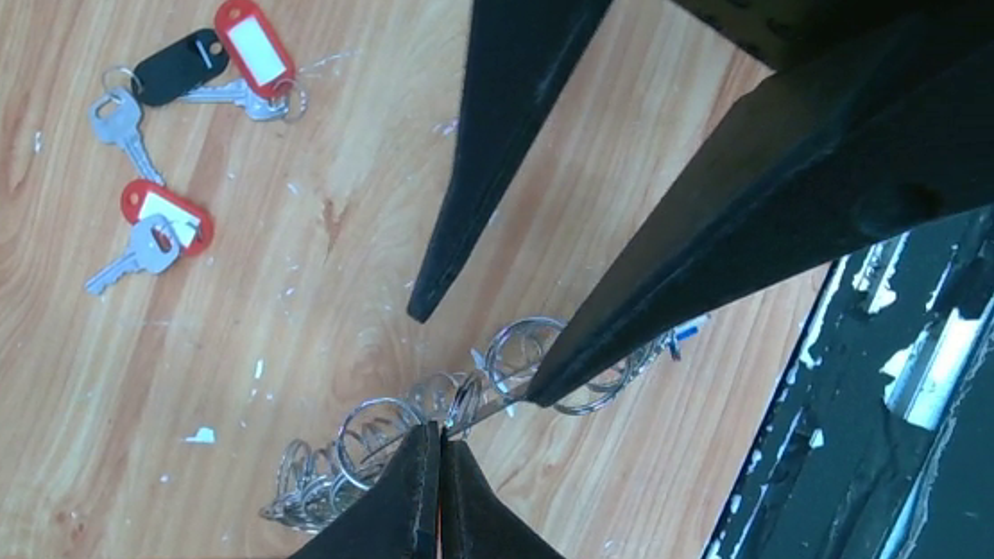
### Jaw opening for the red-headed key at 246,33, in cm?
about 2.2 centimetres

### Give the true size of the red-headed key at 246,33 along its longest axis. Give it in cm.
about 4.9 centimetres

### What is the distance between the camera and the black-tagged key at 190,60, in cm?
about 31.1 centimetres

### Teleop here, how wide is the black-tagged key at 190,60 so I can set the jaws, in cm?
about 2.3 centimetres

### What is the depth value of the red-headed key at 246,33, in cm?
about 30.7 centimetres

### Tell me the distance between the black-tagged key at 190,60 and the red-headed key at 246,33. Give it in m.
about 0.028 metres

